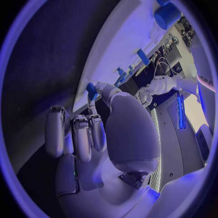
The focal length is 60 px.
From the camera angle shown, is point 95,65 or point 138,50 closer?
point 95,65

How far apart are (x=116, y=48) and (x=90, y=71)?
43 millimetres

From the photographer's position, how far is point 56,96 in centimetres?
7.6

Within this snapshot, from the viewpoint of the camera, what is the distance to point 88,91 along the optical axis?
0.395ft

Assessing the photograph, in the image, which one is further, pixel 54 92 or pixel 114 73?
pixel 114 73

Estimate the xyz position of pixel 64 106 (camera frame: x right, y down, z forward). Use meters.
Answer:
(-0.092, -0.005, 0.111)

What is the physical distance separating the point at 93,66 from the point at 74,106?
0.104 meters

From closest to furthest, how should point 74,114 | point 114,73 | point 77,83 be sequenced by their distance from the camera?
point 77,83 < point 114,73 < point 74,114

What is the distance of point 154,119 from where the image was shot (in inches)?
72.94

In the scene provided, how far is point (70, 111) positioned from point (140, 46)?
224mm

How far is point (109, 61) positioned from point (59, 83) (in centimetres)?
7.6

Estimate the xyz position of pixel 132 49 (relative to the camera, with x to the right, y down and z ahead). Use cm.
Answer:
(4.7, -9.2, 9.0)

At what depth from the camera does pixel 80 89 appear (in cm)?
10.8

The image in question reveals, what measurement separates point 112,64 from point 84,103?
0.132 m

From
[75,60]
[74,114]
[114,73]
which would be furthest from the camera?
[74,114]

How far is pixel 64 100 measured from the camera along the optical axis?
0.332 feet

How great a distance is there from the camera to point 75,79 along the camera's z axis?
0.087 metres

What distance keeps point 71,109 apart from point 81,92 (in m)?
0.064

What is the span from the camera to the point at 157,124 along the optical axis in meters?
1.569

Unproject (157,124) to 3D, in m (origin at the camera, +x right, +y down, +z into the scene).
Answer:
(1.643, 0.406, 1.581)

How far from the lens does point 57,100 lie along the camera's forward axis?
0.085 metres

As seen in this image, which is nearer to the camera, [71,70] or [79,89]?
[71,70]

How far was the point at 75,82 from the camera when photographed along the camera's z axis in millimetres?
92
